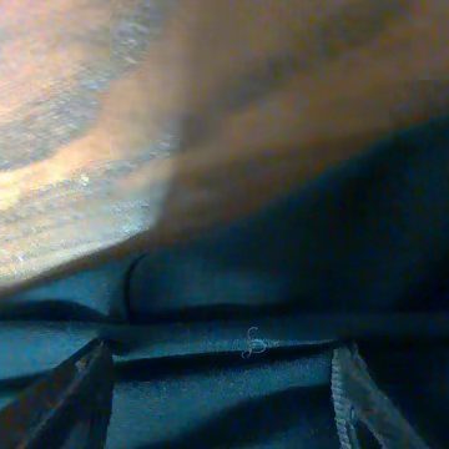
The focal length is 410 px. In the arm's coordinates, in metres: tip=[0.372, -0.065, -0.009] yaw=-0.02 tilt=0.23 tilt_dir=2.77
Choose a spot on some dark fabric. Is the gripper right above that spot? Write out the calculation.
Dark fabric: at (444, 250)
Spot straight below the gripper: (231, 352)
Error right in the picture ≈ 0.044 m
Error up in the picture ≈ 0.031 m
Picture right, in the arm's axes = (cos(yaw), sin(yaw)) = (cos(-0.02), sin(-0.02)) = (1.000, -0.020)
Picture up, in the arm's axes = (-sin(yaw), cos(yaw)) = (0.020, 1.000)
Move = error right · picture right + error up · picture up = 0.044 · (1.000, -0.020) + 0.031 · (0.020, 1.000) = (0.045, 0.030) m
Goal = tip + move = (0.372, -0.065) + (0.045, 0.030) = (0.417, -0.035) m
Distance to move = √(0.045² + 0.030²) = 0.054 m
Lined up (within 0.02 m)? 0.054 ≥ 0.02, so no
